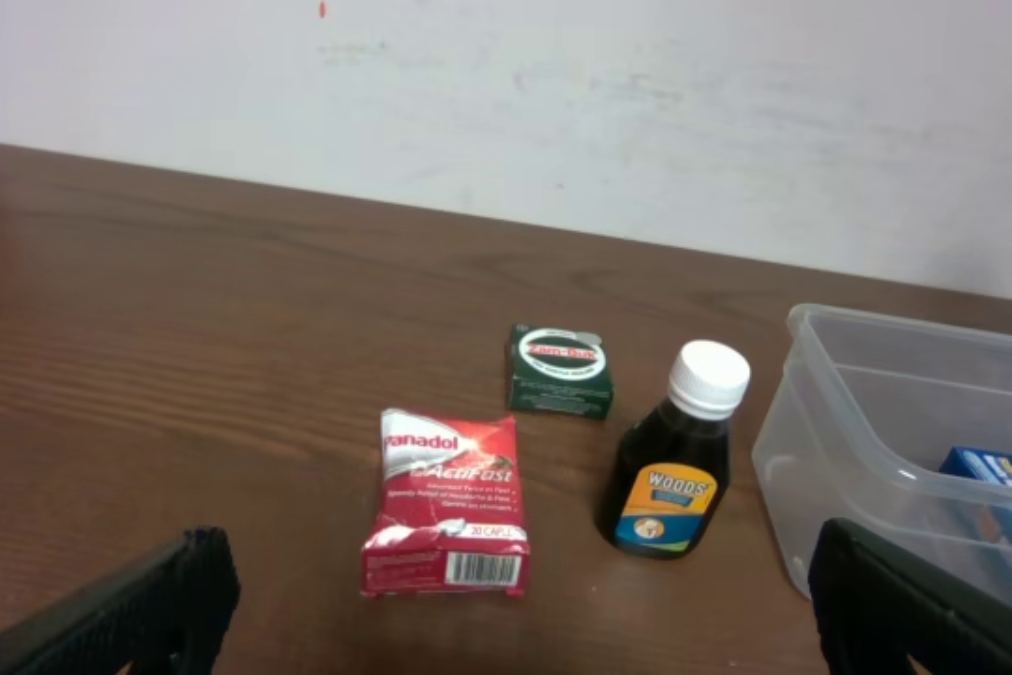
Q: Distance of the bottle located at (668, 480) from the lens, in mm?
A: 266 millimetres
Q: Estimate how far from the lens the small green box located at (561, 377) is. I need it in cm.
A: 36.8 centimetres
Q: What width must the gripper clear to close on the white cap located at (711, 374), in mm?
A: 28 millimetres
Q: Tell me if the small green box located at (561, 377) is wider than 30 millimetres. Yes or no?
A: yes
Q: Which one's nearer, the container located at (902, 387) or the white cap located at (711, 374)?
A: the white cap
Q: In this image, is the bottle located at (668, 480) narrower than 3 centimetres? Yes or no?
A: no
